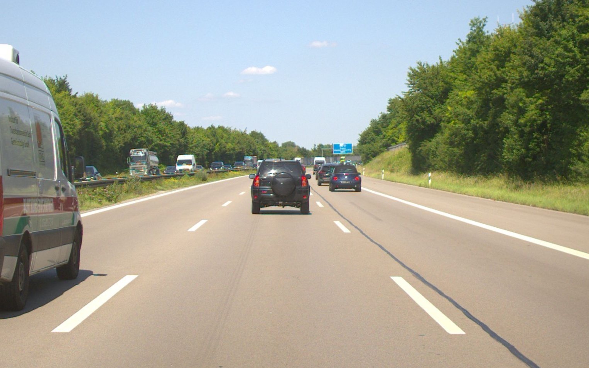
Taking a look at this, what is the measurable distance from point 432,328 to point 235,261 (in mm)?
8124

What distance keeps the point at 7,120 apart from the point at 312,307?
12.5 feet

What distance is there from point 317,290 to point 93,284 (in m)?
2.79

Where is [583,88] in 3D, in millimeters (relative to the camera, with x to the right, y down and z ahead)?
(13231, -4332, 60693)

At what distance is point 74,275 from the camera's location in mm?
17530

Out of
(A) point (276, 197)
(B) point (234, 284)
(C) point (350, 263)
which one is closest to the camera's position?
(B) point (234, 284)

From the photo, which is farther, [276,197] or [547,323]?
[276,197]

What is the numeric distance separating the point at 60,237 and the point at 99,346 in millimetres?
4280

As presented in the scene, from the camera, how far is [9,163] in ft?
40.4

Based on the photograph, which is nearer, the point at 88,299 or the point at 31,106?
the point at 31,106

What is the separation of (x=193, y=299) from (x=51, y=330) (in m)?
2.89

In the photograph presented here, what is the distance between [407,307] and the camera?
1413 centimetres

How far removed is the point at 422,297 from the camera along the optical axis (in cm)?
1518

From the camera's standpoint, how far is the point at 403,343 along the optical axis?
11243 mm

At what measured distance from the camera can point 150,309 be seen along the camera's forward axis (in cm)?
1369

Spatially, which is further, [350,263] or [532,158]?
[532,158]

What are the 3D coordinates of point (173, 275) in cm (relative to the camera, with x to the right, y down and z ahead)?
(-163, 123, 1780)

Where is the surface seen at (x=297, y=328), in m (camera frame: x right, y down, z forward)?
(0.02, 1.32, 12.18)

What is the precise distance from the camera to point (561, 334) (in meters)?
12.0

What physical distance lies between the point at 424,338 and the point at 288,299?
3.41 m

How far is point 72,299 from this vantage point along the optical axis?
1454cm

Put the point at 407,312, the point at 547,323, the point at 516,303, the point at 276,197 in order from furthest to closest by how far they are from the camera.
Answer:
the point at 276,197, the point at 516,303, the point at 407,312, the point at 547,323

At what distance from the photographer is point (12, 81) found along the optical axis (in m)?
13.0
